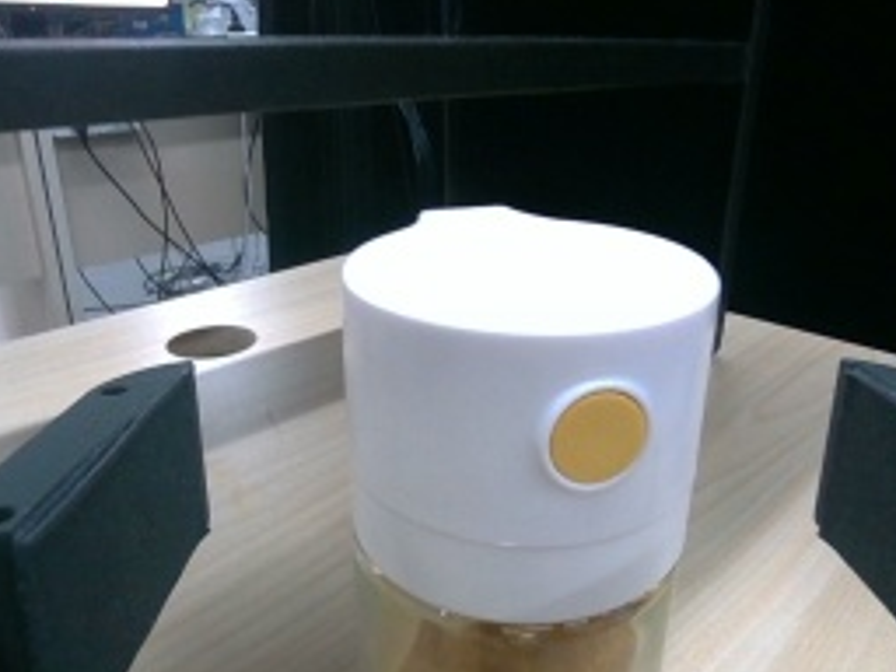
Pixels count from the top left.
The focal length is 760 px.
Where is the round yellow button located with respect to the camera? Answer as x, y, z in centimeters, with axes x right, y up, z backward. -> (2.1, -1.3, -10.8)
